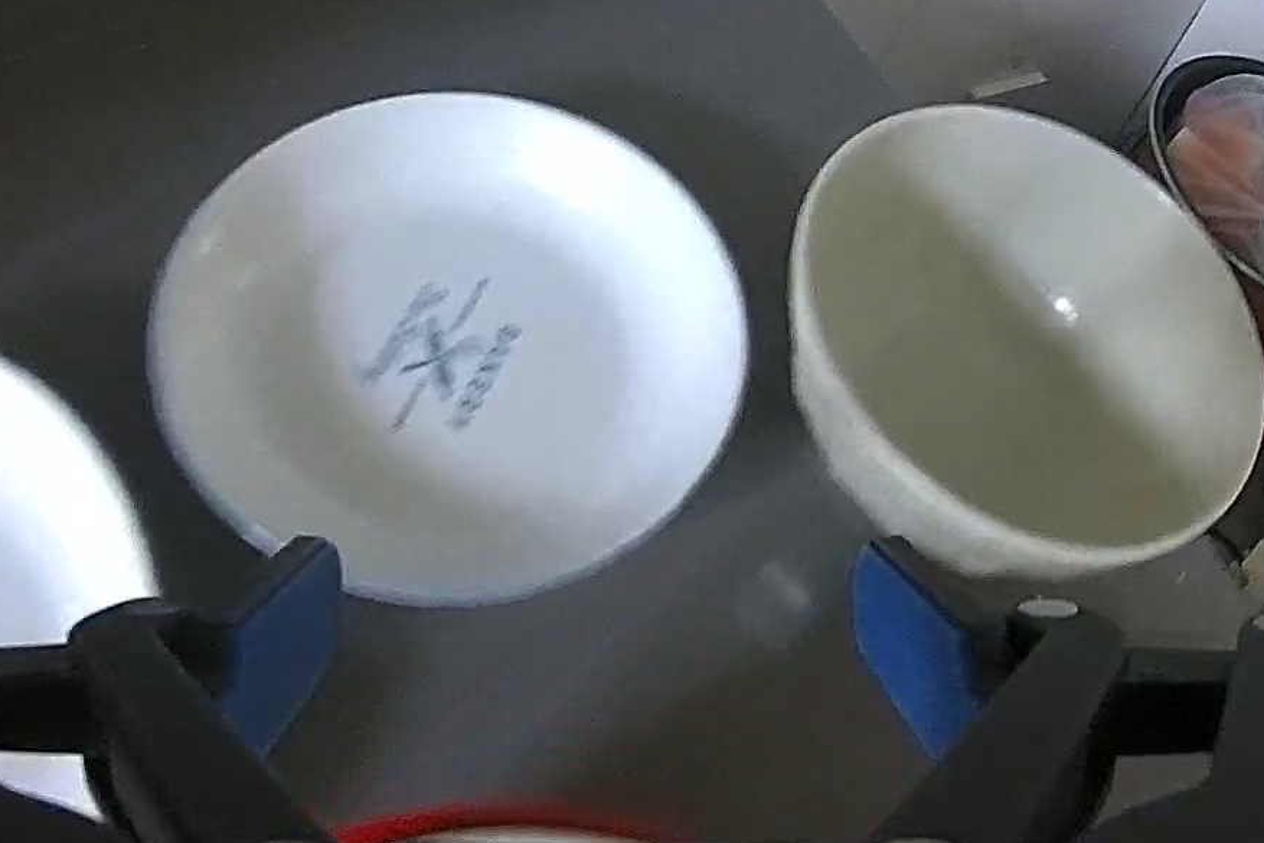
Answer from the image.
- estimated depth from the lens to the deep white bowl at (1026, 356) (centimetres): 35.8
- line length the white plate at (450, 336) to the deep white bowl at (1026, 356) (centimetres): 20.0
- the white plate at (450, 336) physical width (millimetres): 176
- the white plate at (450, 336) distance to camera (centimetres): 33.8
